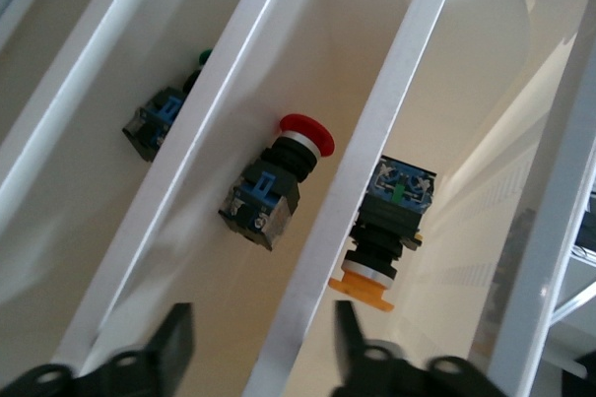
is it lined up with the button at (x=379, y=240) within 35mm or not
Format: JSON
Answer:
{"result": false}
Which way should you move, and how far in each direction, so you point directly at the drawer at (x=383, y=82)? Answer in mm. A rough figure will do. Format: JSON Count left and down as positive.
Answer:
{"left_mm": -46, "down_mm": -99}
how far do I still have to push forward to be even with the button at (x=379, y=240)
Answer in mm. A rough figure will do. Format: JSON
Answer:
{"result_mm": 52}
